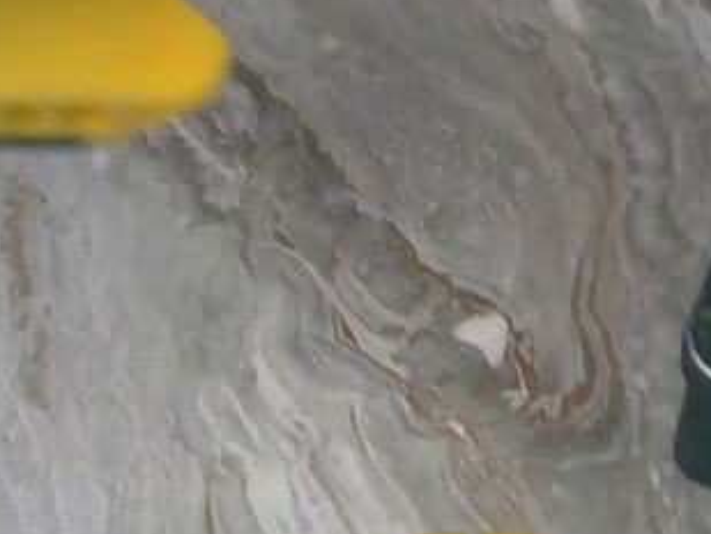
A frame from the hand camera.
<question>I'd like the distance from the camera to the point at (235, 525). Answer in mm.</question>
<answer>303 millimetres.</answer>
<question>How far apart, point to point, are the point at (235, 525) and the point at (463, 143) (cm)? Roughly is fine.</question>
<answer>Just about 18 centimetres.</answer>
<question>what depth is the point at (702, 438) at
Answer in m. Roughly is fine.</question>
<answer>Depth: 0.25 metres.</answer>
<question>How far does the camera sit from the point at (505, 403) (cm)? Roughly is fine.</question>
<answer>31 centimetres.</answer>
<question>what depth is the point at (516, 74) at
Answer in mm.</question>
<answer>Approximately 395 millimetres.</answer>
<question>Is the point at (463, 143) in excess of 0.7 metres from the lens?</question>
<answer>No.</answer>
